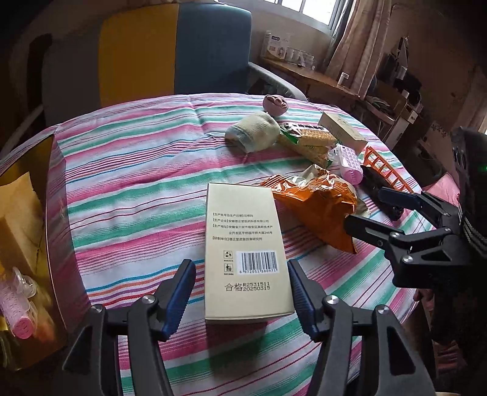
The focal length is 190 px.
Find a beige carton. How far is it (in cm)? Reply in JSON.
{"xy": [247, 286], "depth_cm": 9.6}
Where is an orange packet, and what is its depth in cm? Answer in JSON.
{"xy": [322, 201], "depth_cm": 16.1}
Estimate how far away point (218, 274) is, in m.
0.097
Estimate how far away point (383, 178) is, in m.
0.254
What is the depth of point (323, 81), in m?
0.751
